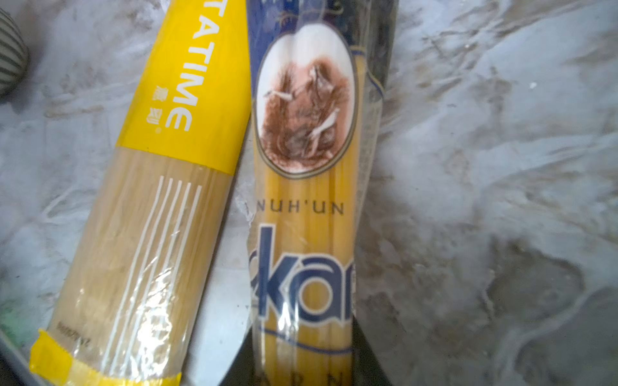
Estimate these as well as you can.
1. How far into the scene is the point at (x=57, y=67), counting from the camera? Roughly is fine.
I'd say 21 cm.
2. Can you estimate how far the point at (x=107, y=114) is from the dark blue ankara bag at (x=304, y=234)? Roughly is fine.
It comes to 22 cm.
3. Does the point at (x=115, y=335) appear closer to the camera than the dark blue ankara bag at (x=304, y=234) in this picture? True or false?
false
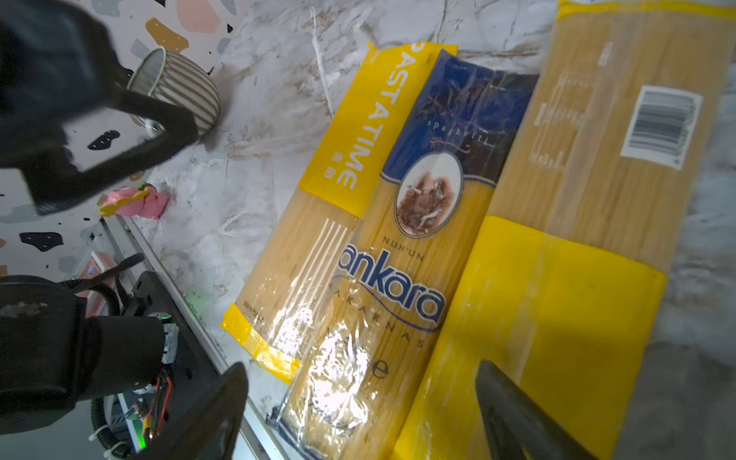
4. How far into the scene is the ankara bag at (x=392, y=286), counting from the camera? Roughly is fine.
I'd say 16 cm.
5. Can you estimate how far the point at (x=455, y=293) is from the ankara bag at (x=392, y=286)? Roughly is fine.
It comes to 4 cm.
6. Does the point at (x=427, y=179) appear closer to the camera than the point at (x=133, y=134) in this picture? True or false?
true
